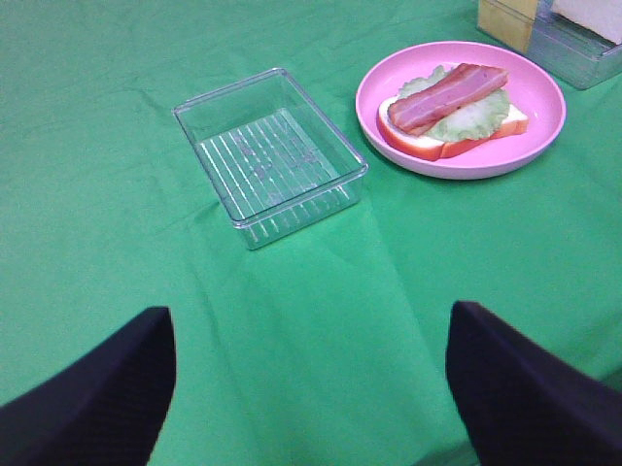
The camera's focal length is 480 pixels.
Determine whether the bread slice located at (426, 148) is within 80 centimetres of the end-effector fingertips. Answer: yep
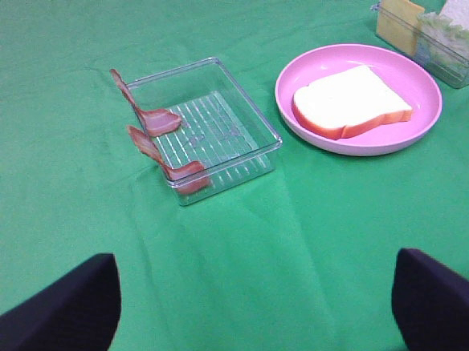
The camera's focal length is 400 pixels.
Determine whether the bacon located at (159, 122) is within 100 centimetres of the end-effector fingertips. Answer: yep
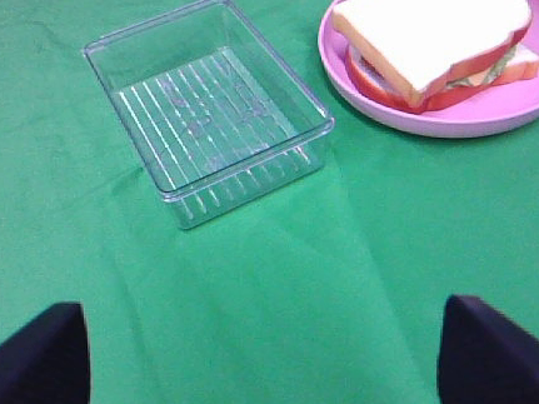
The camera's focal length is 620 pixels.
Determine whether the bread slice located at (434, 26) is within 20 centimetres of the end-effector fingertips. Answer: nope
